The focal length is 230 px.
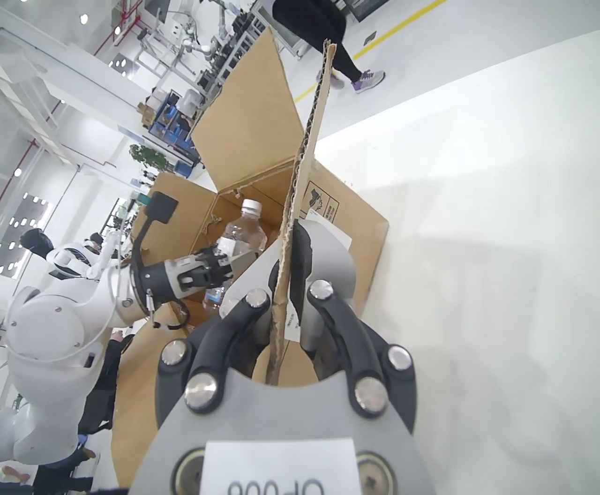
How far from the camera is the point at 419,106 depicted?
34.4 centimetres

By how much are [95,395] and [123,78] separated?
604.8 centimetres

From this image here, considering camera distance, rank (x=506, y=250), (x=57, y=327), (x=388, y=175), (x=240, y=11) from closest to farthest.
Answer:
1. (x=506, y=250)
2. (x=57, y=327)
3. (x=388, y=175)
4. (x=240, y=11)

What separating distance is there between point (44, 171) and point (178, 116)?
167.31 inches

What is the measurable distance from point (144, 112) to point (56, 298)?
644.3 centimetres

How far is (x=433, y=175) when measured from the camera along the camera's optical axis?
28.4cm

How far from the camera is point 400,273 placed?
10.71 inches

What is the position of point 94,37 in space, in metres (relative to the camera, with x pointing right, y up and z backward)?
(-4.592, 4.924, -4.851)

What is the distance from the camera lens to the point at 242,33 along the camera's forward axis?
448.2cm

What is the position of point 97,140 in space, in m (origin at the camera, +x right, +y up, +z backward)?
(-5.279, 2.847, -6.044)

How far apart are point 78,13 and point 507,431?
775.3 centimetres

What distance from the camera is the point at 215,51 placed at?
14.185ft

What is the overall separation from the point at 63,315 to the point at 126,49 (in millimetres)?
7749

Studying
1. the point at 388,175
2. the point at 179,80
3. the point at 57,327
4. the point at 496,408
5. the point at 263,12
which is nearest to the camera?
the point at 496,408

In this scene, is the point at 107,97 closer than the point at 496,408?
No

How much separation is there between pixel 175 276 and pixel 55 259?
206.3cm

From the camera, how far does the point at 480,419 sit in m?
0.167

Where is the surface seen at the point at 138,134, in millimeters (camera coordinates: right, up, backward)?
(-3480, 2524, -5140)

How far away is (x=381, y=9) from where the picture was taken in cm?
187.0

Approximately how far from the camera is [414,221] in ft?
0.926

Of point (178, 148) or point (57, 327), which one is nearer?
point (57, 327)

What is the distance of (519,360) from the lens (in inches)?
6.41

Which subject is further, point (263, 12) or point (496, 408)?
point (263, 12)
